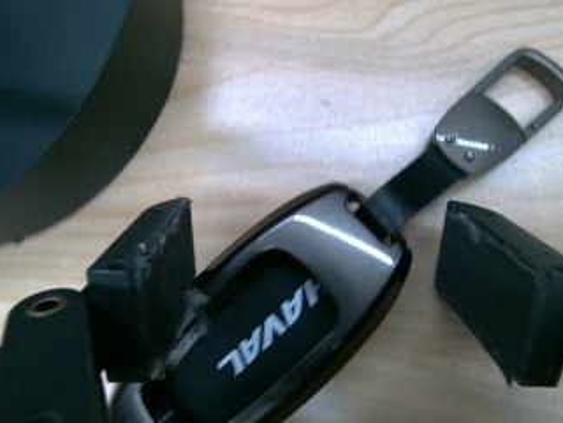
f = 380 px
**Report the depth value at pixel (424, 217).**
about 4.3 in

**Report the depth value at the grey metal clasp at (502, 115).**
about 4.0 in

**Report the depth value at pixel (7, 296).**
about 4.9 in

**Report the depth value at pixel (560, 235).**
about 4.0 in

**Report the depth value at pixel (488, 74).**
about 4.3 in

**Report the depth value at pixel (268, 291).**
about 3.6 in

